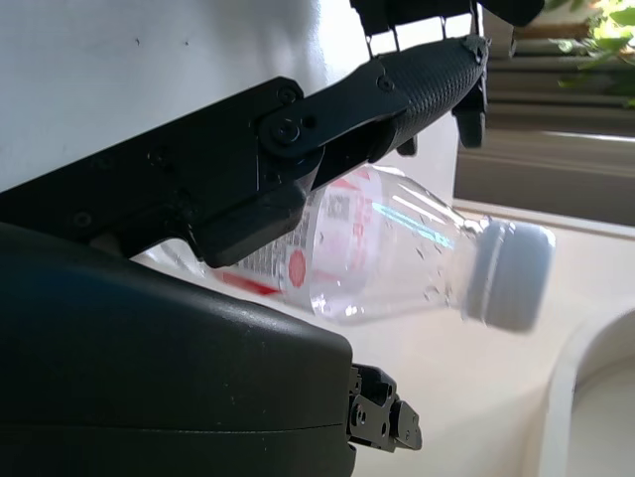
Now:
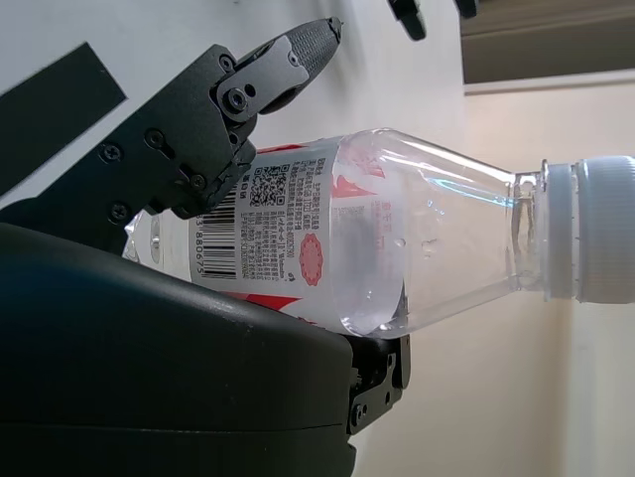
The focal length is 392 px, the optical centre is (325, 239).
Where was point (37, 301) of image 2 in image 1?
on the gripper
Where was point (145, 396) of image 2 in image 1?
on the gripper
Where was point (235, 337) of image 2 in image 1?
on the gripper
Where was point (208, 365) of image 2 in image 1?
on the gripper
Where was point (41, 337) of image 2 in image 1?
on the gripper
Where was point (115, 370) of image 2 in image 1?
on the gripper
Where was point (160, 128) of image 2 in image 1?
on the gripper
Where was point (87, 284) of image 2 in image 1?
on the gripper
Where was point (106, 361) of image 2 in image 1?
on the gripper
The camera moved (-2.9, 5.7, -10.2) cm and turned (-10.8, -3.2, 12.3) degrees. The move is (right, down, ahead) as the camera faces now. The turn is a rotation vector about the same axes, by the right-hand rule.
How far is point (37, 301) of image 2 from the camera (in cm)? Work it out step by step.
Same point in image 1: it moves with the camera, so can't triangulate
Estimated depth ≈ 4.8 cm
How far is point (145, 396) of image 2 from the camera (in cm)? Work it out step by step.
Same point in image 1: it moves with the camera, so can't triangulate
Estimated depth ≈ 5.5 cm
